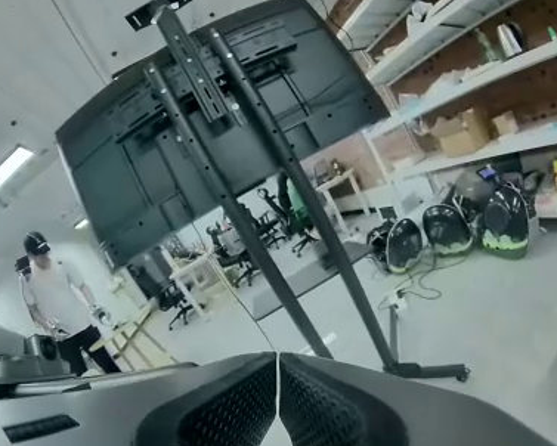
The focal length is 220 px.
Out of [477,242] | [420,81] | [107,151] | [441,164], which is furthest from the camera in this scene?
[420,81]

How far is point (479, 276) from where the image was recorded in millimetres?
1028

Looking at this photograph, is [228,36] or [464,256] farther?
[464,256]

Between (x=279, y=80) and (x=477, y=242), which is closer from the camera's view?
(x=279, y=80)

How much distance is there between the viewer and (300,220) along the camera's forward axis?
320.5 centimetres

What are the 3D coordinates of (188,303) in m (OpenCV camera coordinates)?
(-1.494, 1.311, 3.412)

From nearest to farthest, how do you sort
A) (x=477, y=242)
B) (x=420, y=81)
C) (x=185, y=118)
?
(x=185, y=118) < (x=477, y=242) < (x=420, y=81)

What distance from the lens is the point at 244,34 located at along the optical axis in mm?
632

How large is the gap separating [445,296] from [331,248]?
0.967 m

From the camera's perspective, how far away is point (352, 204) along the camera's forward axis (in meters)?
3.754

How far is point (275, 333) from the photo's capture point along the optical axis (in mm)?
1714

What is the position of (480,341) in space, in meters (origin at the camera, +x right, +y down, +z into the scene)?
(0.886, 0.500, 0.693)

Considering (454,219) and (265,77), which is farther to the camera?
(454,219)

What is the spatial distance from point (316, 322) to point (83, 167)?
1.667 metres

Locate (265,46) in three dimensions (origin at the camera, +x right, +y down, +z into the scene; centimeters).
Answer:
(-4.4, -57.9, 63.9)

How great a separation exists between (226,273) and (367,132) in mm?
2915

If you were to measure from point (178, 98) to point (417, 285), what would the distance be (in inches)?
63.36

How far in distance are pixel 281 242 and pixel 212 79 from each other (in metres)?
4.149

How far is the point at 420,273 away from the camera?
140.0cm

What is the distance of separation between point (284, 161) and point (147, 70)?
1.722 ft

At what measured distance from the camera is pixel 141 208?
2.331 ft

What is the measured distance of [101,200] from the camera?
712mm

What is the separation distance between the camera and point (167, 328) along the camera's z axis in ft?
10.699
